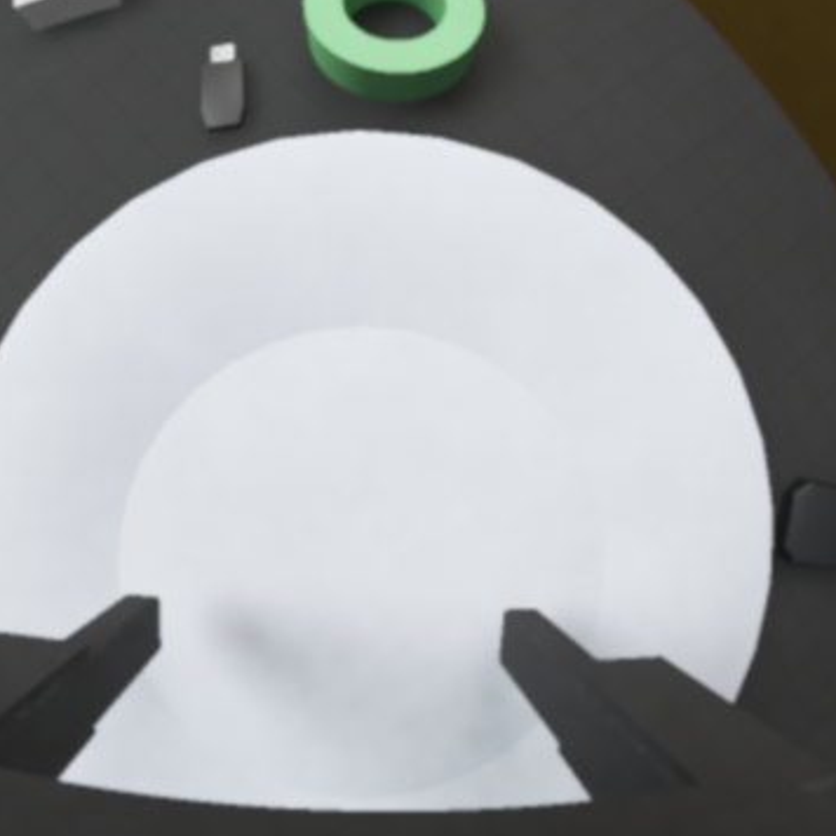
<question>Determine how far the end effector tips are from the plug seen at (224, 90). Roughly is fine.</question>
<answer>167 millimetres</answer>
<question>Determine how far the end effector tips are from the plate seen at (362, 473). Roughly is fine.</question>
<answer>48 millimetres</answer>
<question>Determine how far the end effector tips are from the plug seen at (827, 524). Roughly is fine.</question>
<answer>171 millimetres</answer>
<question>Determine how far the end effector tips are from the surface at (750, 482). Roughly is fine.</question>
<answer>134 millimetres</answer>
